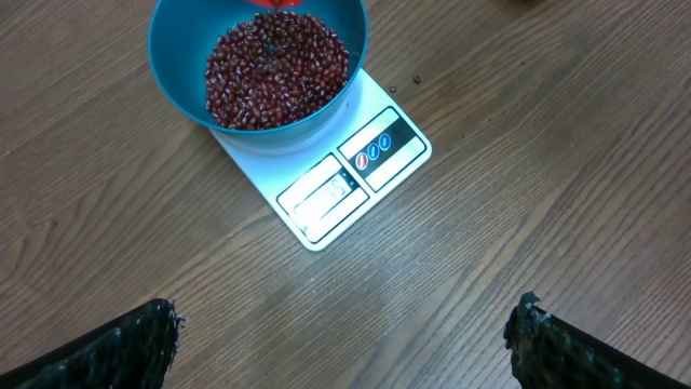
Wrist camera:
Prompt: Along the line the hand is pointing, how far ahead of the fingertips does the white scale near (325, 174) lie, in m? Round it. Leave out the unit.
Response: 0.23

Prompt: How much further along its pointing direction must the tool tip go to reach the level of the deep bright blue bowl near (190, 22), in m? Round it. Leave out the unit.
Response: 0.26

Prompt: What planar nudge makes the fingers point straight at the deep bright blue bowl, in m? Round it.
Response: left: 0.13 and up: 0.07

Prompt: Check whether the end effector's approach axis comes within 0.03 m of the white scale.
Response: No

